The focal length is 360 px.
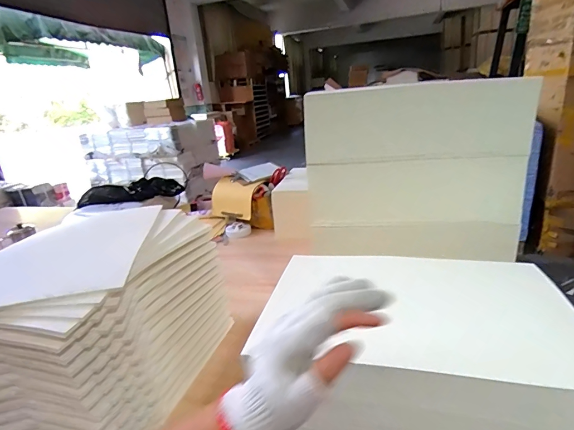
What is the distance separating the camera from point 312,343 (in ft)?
0.911

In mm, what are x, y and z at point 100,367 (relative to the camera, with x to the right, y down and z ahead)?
(-240, 195, 462)

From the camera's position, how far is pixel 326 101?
0.589m

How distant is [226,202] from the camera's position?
134.5 cm

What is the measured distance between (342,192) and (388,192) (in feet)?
0.279

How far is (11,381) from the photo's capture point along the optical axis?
1.590 ft

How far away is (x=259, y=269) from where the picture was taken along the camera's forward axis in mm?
1146

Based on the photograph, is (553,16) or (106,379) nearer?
(106,379)

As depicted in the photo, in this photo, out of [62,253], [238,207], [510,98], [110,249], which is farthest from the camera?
[238,207]

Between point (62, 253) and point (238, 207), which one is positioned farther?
point (238, 207)

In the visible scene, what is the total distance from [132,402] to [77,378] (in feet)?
0.326

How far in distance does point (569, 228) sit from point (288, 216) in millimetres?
1986

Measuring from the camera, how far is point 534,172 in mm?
2246

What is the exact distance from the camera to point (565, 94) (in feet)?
6.692

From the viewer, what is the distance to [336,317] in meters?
0.278

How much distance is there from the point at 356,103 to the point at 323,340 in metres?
0.428

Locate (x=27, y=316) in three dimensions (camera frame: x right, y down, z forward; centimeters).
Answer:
(-31.4, 12.3, 43.6)

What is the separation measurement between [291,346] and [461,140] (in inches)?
19.28

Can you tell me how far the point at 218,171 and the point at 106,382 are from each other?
97.7cm

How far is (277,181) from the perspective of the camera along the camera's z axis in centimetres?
131.0

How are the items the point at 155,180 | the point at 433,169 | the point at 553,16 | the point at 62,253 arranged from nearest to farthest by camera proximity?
1. the point at 433,169
2. the point at 62,253
3. the point at 155,180
4. the point at 553,16

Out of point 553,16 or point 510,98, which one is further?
point 553,16

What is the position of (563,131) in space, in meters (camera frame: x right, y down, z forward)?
(1.608, -0.487, 2.096)
